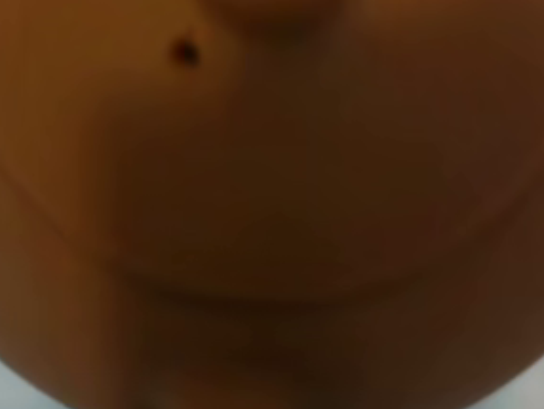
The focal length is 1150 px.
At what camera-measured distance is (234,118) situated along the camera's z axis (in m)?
0.092

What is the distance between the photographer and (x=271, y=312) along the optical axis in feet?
0.309

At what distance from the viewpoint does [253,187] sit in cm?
9.2

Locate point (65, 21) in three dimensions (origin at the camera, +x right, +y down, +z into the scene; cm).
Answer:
(-1.7, -1.5, 9.2)

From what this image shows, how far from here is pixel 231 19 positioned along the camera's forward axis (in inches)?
3.55

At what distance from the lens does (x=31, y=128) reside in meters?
0.093

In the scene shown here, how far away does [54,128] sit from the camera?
3.65 inches

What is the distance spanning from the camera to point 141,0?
9.1 cm

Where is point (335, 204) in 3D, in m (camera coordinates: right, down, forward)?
(0.005, 0.000, 0.093)

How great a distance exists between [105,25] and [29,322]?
2.7 centimetres

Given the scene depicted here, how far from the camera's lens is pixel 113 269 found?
94 mm

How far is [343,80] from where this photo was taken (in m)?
0.092

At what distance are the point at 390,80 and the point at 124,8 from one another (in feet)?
0.072

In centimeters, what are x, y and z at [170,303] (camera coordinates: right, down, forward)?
(-0.8, 0.8, 9.4)

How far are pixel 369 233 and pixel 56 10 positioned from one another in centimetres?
3.1
